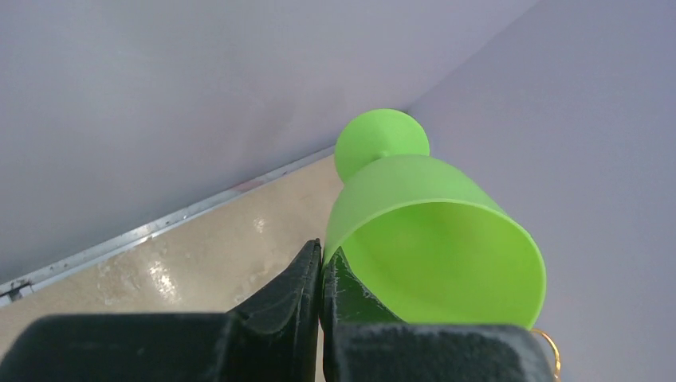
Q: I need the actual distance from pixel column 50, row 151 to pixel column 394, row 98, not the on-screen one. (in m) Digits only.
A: 0.441
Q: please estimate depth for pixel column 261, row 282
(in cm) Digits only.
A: 47.2
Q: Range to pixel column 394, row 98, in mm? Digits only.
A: 545
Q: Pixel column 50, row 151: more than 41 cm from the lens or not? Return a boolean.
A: False
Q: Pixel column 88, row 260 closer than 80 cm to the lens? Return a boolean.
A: True
